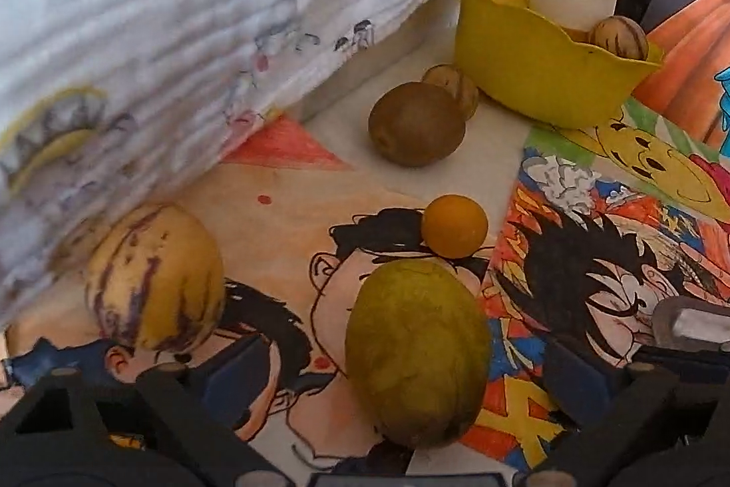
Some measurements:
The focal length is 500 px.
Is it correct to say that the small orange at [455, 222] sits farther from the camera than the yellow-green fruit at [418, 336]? Yes.
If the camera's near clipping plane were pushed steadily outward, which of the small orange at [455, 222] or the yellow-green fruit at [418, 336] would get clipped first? The yellow-green fruit.
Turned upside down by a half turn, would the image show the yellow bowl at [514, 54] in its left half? Yes.
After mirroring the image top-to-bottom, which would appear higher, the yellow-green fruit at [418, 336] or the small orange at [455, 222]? The yellow-green fruit.
